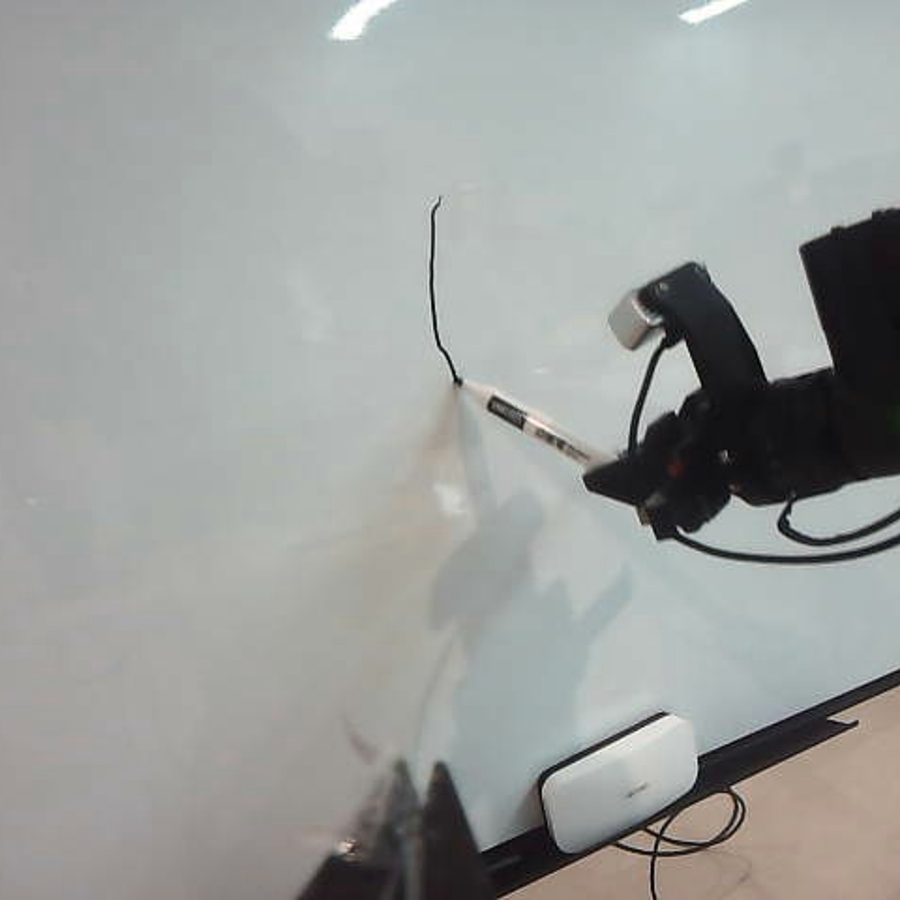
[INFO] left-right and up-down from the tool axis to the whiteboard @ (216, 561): left 15.8cm, down 21.8cm
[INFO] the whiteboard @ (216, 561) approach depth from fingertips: 33.8cm
